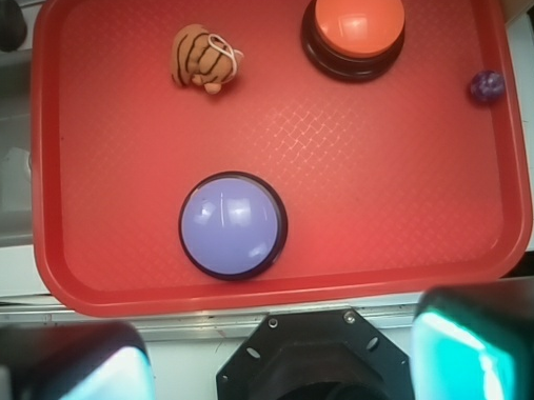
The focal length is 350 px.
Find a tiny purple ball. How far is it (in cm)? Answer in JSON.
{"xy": [487, 86], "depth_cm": 27.8}
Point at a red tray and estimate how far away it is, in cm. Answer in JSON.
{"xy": [387, 203], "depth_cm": 29.0}
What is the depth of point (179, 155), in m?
0.290
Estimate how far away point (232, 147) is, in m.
0.291
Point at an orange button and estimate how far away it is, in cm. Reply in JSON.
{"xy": [355, 16], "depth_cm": 25.9}
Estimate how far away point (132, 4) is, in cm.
29.5
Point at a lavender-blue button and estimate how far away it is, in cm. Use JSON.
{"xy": [231, 223], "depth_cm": 24.6}
